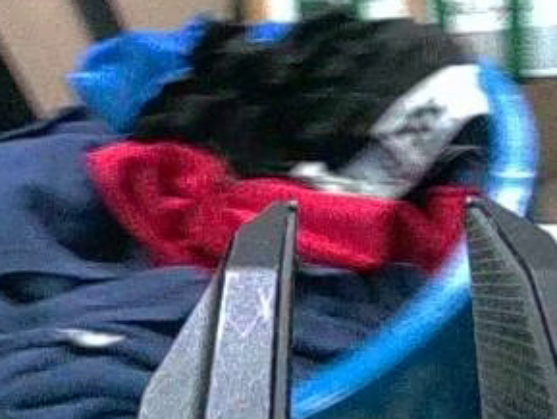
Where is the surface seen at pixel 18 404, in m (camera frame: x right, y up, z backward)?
(-0.088, -0.065, -0.277)

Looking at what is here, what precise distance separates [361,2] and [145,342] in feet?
1.049

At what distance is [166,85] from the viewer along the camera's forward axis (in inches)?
17.22

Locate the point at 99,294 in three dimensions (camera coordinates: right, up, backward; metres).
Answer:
(-0.073, -0.034, -0.327)

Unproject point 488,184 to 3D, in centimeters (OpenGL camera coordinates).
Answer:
(10.0, 1.2, -36.8)

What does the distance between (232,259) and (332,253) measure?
27.3 centimetres

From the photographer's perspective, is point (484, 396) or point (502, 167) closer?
point (484, 396)

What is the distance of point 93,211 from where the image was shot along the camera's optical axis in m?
0.399

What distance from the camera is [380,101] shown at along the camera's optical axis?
1.348 ft

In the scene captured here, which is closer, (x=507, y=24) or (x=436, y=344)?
(x=436, y=344)

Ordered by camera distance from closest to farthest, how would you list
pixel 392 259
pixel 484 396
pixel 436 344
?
pixel 484 396, pixel 436 344, pixel 392 259

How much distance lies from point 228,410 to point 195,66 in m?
0.377

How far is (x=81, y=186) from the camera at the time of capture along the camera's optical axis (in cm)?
39.8

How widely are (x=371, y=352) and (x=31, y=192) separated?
0.193 metres

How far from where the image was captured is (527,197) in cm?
34.3

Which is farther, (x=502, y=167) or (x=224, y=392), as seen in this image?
(x=502, y=167)

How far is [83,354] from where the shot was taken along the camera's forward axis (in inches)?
11.43

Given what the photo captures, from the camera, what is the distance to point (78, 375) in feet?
0.914

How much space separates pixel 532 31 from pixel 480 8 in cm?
3.6

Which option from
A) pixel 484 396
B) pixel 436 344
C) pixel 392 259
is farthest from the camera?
pixel 392 259

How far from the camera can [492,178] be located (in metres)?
0.363

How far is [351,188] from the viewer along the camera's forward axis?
0.400 metres

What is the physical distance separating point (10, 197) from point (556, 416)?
13.28 inches
